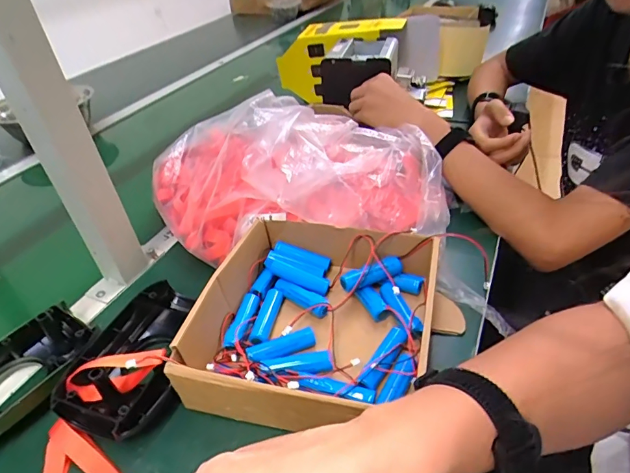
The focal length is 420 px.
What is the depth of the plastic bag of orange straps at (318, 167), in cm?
54.1
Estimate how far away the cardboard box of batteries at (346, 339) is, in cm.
40.4
